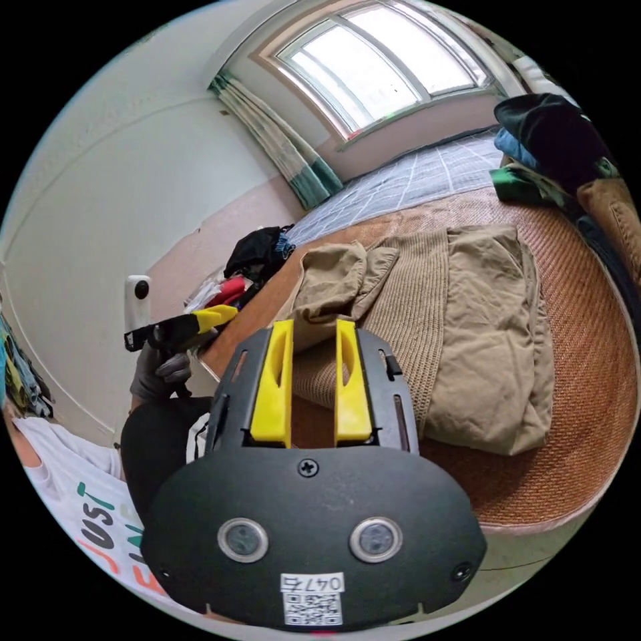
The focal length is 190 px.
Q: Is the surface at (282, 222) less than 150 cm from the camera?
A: no
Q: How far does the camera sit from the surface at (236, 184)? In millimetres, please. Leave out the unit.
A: 1747
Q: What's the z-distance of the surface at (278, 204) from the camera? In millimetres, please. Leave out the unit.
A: 2134
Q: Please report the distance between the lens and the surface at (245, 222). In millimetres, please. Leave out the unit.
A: 1880
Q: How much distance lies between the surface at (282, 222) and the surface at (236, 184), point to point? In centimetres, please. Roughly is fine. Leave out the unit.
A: 78
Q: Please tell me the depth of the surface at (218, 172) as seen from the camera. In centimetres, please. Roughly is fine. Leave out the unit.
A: 158
